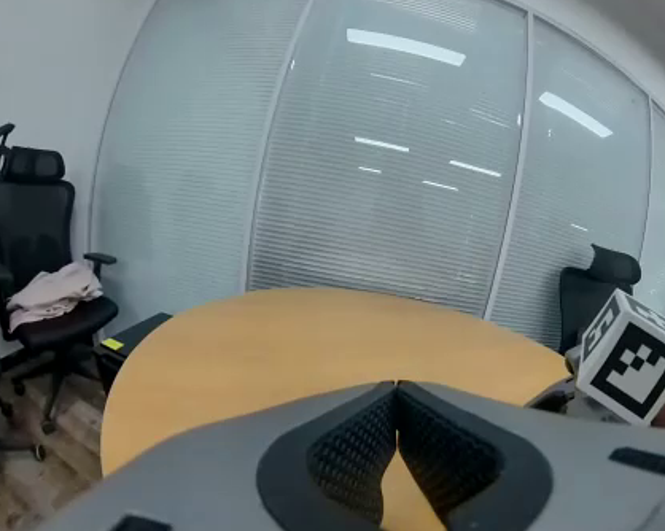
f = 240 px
Query: i need the depth for point x=309, y=342
Answer in cm. Return JSON.
Result: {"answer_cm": 50.7}
Query: What's the z-distance of point x=287, y=352 from the camera in cm? Return JSON.
Result: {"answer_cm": 45.8}
Query: i need the depth for point x=414, y=366
Answer in cm. Return JSON.
Result: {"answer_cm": 43.9}
Query: What's the range from the camera to point x=341, y=256 in cm? Return JSON.
Result: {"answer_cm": 98.9}
